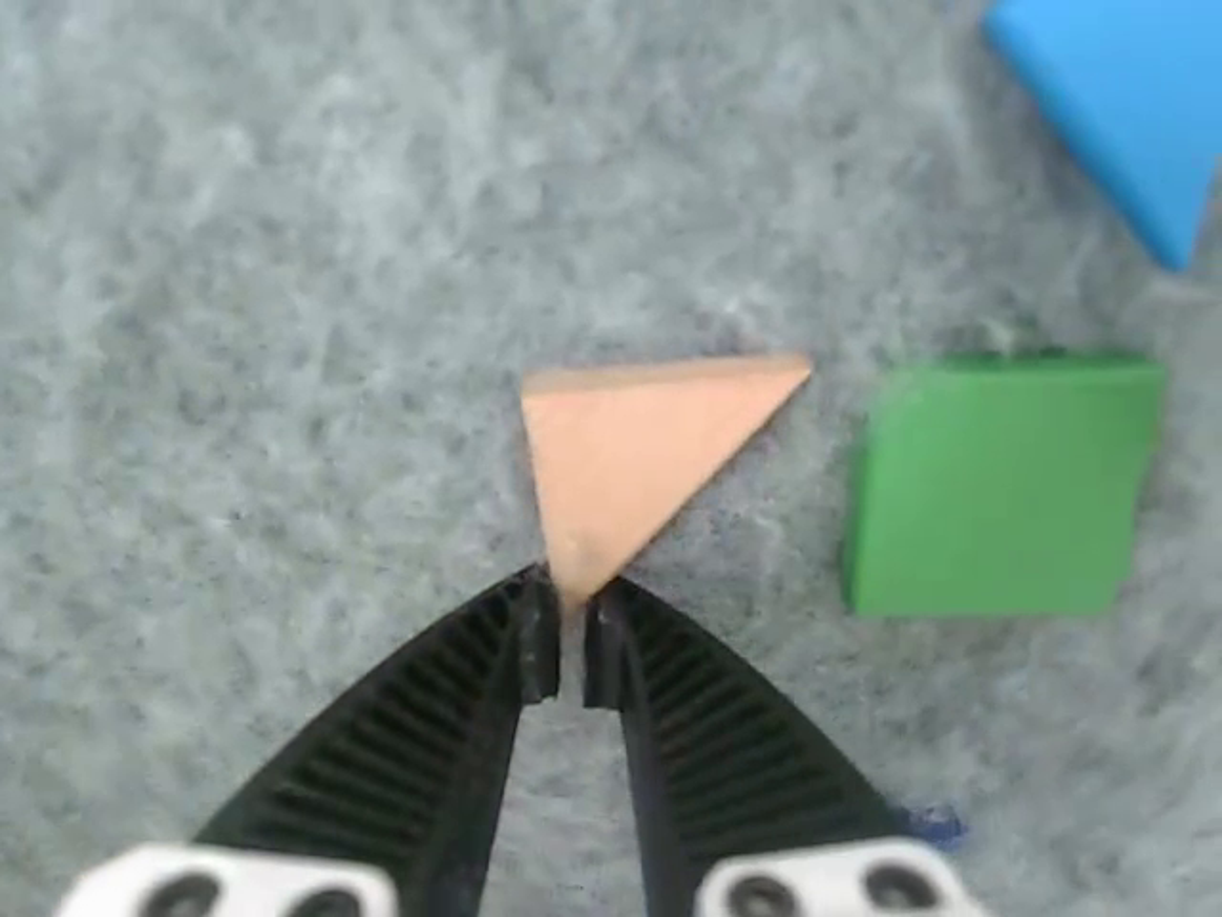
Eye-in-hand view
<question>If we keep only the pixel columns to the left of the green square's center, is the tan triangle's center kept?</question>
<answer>yes</answer>
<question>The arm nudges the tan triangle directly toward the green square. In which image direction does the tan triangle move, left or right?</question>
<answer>right</answer>
